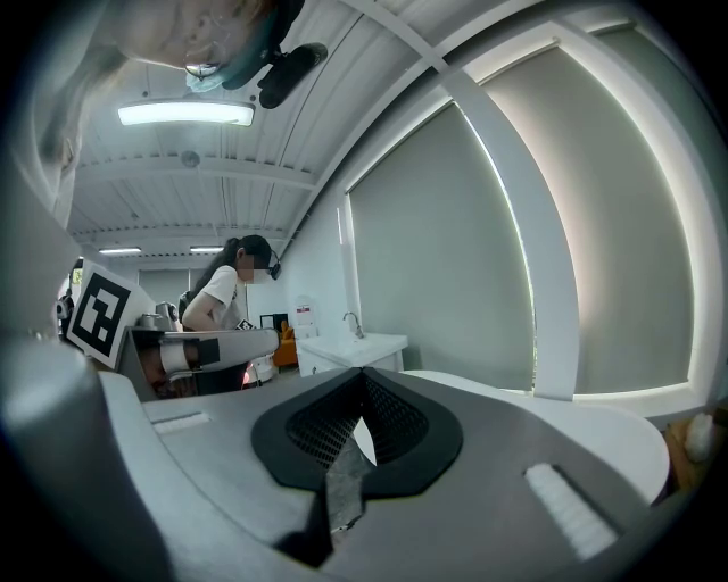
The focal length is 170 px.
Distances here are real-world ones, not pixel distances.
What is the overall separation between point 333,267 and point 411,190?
121.0cm

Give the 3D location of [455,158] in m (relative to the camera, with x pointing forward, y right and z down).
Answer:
(0.955, 0.628, -0.873)

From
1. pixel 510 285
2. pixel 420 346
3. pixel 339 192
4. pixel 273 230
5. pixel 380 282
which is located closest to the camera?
pixel 510 285

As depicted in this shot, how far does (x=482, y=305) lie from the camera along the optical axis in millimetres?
901

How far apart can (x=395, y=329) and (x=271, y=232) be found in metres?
3.329

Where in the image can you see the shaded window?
[455,250]

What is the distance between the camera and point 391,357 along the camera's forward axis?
1.138 m

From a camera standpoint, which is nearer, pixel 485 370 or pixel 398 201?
pixel 485 370

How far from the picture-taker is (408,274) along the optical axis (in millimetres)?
1346

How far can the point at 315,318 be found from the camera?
8.363 feet

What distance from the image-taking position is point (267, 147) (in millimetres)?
1418

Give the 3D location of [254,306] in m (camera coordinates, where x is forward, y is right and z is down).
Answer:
(4.267, -3.095, 0.631)

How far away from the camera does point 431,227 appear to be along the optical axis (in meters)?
1.166

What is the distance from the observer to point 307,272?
9.111 feet

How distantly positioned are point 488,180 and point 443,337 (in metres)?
1.067

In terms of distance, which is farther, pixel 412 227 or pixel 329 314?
pixel 329 314

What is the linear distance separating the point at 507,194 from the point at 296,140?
77.24 inches

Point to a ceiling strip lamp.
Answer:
(185, 114)

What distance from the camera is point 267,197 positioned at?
2284 millimetres
